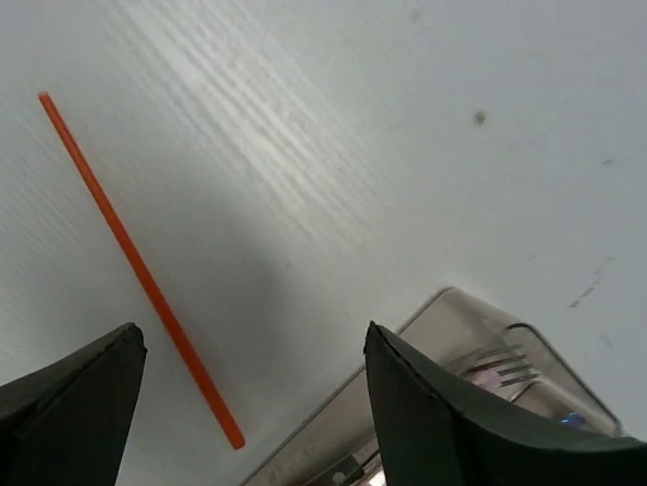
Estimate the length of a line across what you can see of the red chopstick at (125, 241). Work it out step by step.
Actual size ≈ 19.0 cm
Edges: (42, 94), (241, 447)
Size in pixels = √((241 - 42)² + (447 - 94)²) = 405 px
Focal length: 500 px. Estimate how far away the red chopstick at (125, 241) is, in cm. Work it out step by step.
Depth = focal length × actual size / size in pixels = 500 × 19.0 / 405 = 23.5 cm
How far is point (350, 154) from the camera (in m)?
0.23
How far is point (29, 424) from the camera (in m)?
0.08
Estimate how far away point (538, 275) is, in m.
0.26
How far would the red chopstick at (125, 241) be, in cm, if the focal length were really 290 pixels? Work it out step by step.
Depth = focal length × actual size / size in pixels = 290 × 19.0 / 405 = 13.6 cm
